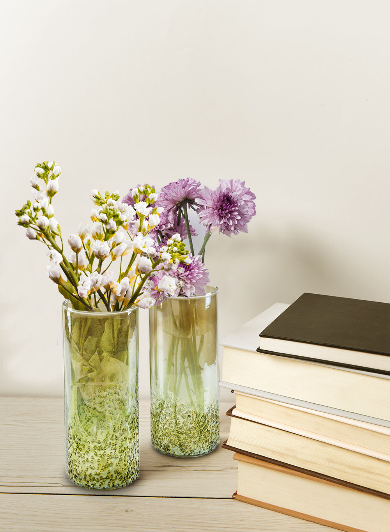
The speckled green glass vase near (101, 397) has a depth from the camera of 77.1cm.
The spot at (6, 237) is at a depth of 102.6cm.
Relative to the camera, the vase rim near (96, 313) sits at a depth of 76.0cm.
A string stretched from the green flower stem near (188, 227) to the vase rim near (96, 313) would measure 17.0cm.
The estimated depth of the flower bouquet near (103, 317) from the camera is 76.2cm.
